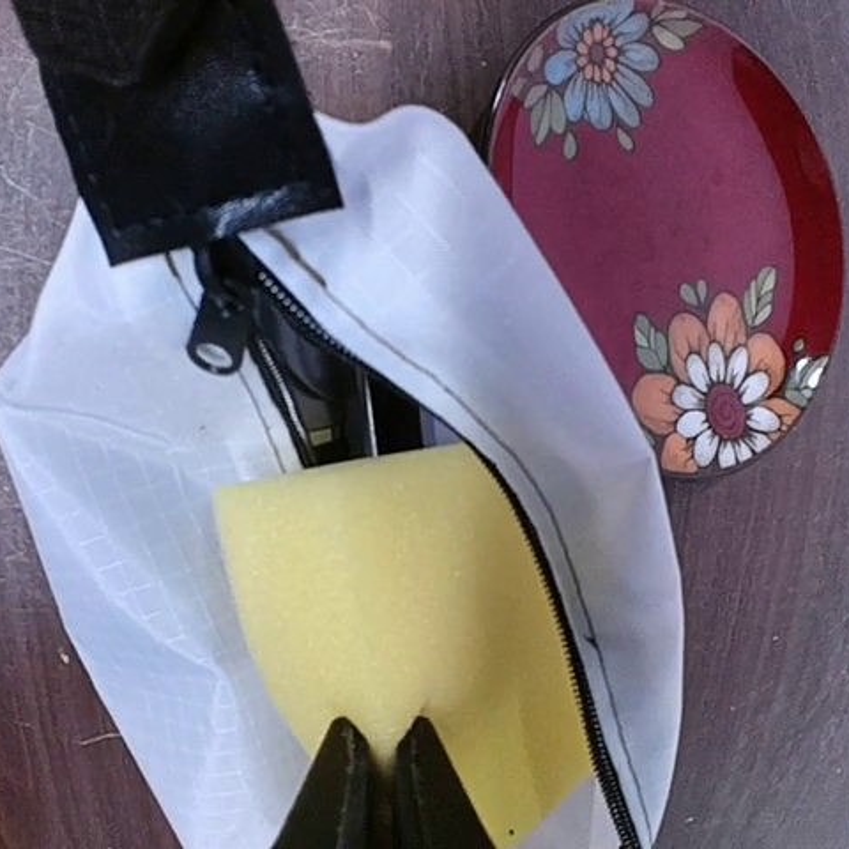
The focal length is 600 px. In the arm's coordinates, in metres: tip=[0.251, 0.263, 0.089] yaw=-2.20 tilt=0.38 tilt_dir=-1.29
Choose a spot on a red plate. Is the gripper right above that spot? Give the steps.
Red plate: pixel (658, 163)
Where the gripper would land: (314, 581)
Gap right in the picture ≈ 0.111 m
Gap up in the picture ≈ 0.126 m
Picture right, in the arm's axes = (cos(yaw), sin(yaw)) = (cos(-2.20), sin(-2.20)) = (-0.589, -0.808)
Picture up, in the arm's axes = (-sin(yaw), cos(yaw)) = (0.808, -0.589)
Move = gap right × picture right + gap up × picture up = 0.111 × (-0.589, -0.808) + 0.126 × (0.808, -0.589) = (0.036, -0.164) m
Target = tip + move = (0.251, 0.263) + (0.036, -0.164) = (0.287, 0.099) m
Length of the move = √(0.036² + (-0.164)²) = 0.168 m
Lined up (within 0.02 m)? 0.168 ≥ 0.02, so no
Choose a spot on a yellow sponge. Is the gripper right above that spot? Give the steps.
Yellow sponge: pixel (391, 600)
Where the gripper would land: (314, 581)
Gap right in the picture ≈ 0.000 m
Gap up in the picture ≈ 0.029 m, after correcting for the viewing angle (in raw pixels, the point is below the landing spot)
Picture right, in the arm's axes = (cos(yaw), sin(yaw)) = (cos(-2.20), sin(-2.20)) = (-0.589, -0.808)
Picture up, in the arm's axes = (-sin(yaw), cos(yaw)) = (0.808, -0.589)
Move = gap right × picture right + gap up × picture up = 0.000 × (-0.589, -0.808) + 0.029 × (0.808, -0.589) = (0.023, -0.017) m
Target = tip + move = (0.251, 0.263) + (0.023, -0.017) = (0.274, 0.246) m
Length of the move = √(0.023² + (-0.017)²) = 0.029 m
Lined up (within 0.02 m)? 0.029 ≥ 0.02, so no
